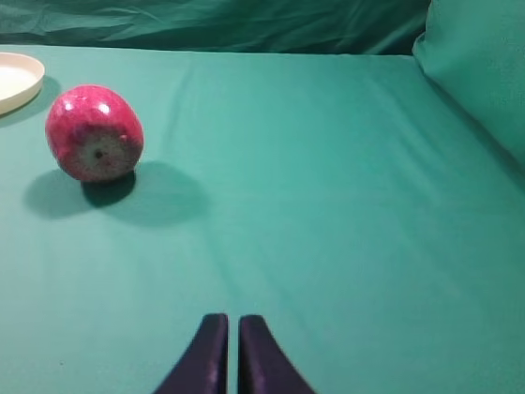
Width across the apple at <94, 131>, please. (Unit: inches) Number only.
2.9
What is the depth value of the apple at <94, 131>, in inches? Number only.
14.2
